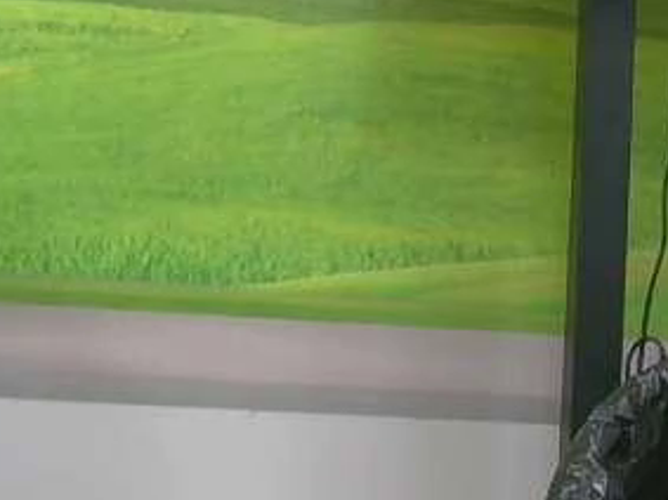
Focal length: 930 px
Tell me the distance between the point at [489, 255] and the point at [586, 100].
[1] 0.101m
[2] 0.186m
2
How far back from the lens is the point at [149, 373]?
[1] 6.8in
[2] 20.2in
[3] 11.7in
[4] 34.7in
4
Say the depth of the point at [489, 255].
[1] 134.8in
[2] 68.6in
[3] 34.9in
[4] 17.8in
3
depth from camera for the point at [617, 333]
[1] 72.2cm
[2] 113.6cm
1
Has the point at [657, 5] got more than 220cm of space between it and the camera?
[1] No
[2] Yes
1
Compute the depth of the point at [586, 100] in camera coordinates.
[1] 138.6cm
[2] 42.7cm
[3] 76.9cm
3
